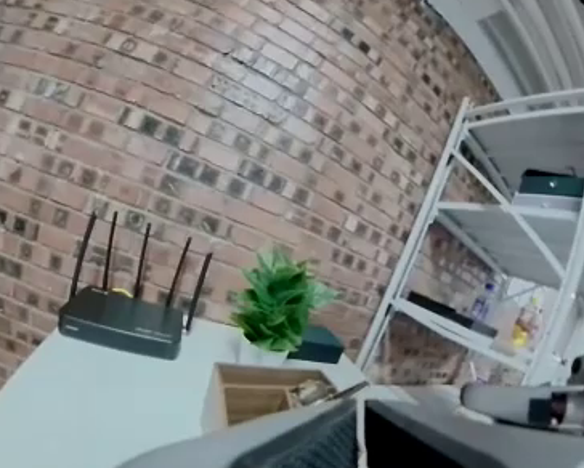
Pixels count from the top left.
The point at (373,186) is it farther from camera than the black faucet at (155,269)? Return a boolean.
I can't tell, because I don't see any black faucet.
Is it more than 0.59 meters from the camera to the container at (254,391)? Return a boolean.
False
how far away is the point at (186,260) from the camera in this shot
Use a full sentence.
The image puts the point at (186,260) at a depth of 0.673 meters.
